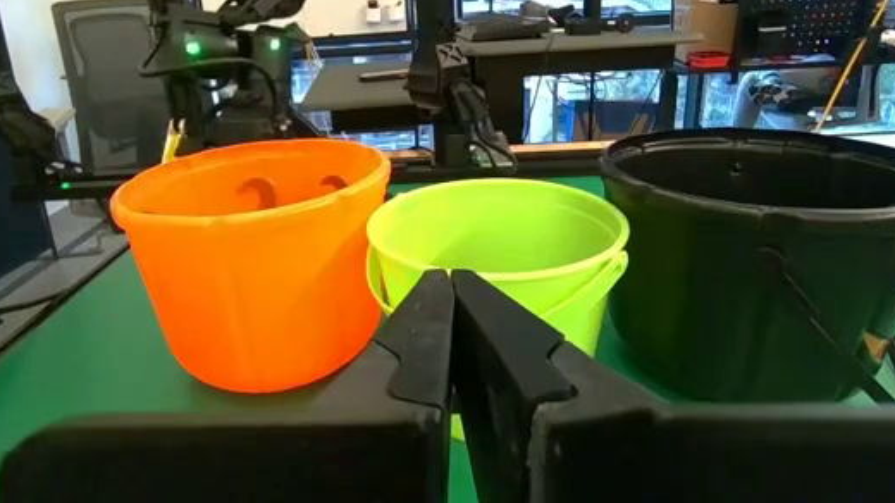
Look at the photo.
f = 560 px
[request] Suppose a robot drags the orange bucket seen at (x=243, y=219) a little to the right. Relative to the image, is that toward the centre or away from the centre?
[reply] toward the centre
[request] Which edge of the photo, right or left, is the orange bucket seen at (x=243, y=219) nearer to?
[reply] left
